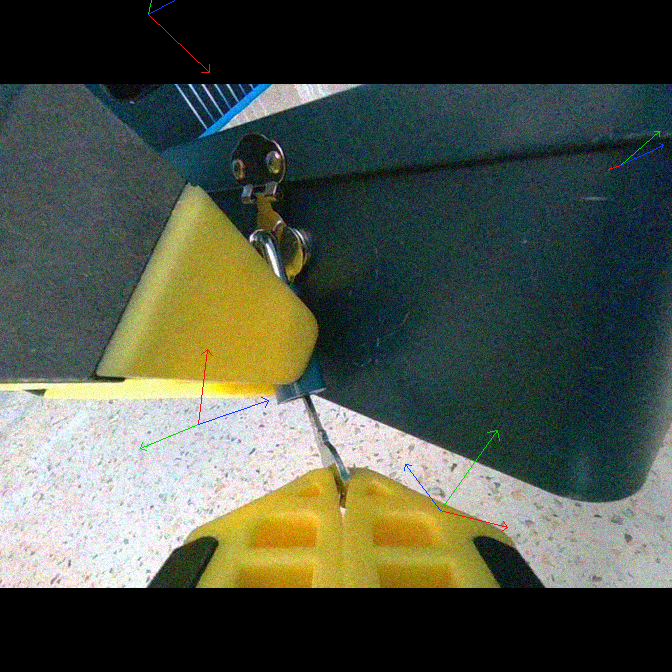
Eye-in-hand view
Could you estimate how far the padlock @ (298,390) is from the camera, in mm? 94mm from the camera.
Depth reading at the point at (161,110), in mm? It's 616mm away.
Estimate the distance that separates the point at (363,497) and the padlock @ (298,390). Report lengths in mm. Roughly 28mm.
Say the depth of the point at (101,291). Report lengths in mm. Estimated at 63mm.
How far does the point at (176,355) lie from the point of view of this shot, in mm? 68mm from the camera.
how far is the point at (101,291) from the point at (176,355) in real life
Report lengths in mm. They're about 15mm apart.
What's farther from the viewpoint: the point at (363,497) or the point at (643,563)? The point at (643,563), I'd say.
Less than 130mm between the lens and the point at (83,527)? No.
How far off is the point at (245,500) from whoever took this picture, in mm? The camera is 200mm from the point at (245,500).
